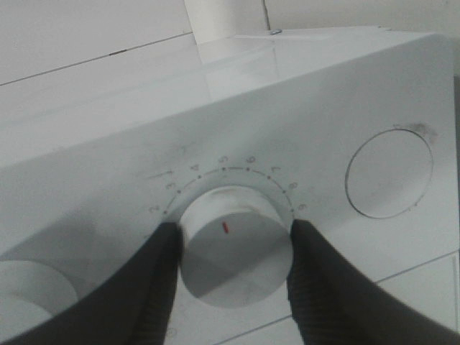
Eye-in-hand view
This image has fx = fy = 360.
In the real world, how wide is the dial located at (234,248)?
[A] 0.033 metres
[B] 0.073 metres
[A] 0.033 metres
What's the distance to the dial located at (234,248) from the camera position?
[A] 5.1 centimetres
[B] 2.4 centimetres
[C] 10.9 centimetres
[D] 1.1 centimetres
[C] 10.9 centimetres
